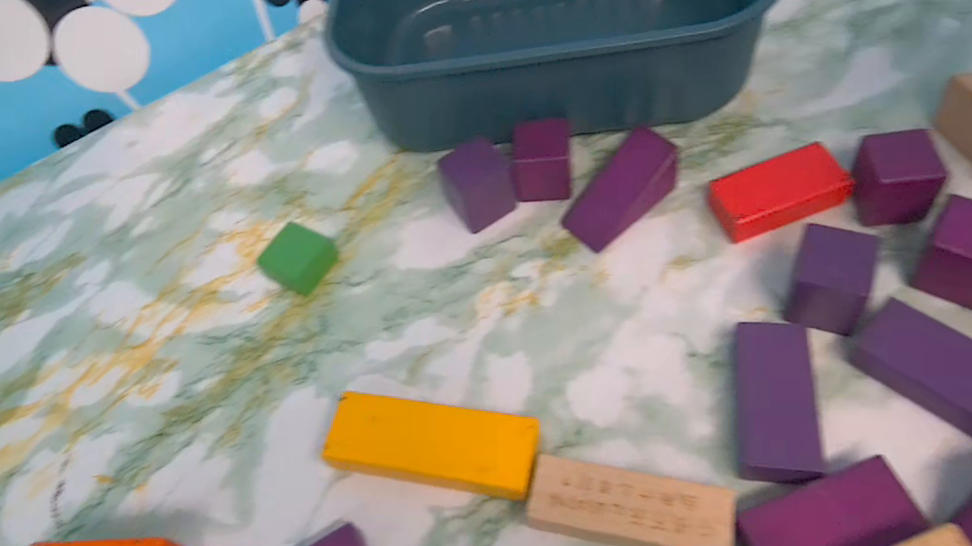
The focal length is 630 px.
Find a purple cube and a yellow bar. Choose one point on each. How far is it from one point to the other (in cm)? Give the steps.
Purple cube: at (835, 260), depth ~ 26.4 cm
Yellow bar: at (413, 441), depth ~ 26.7 cm
Difference in the image plane ~ 18.9 cm
Depth difference = 26.7 - 26.4 = 0.3 cm
Straight-line distance = sqrt(difference in the image plane**2 + depth difference**2) = sqrt(18.9**2 + 0.3**2) = 18.9 cm
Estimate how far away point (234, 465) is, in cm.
29.0
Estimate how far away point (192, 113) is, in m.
0.438
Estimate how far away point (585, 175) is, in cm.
35.2
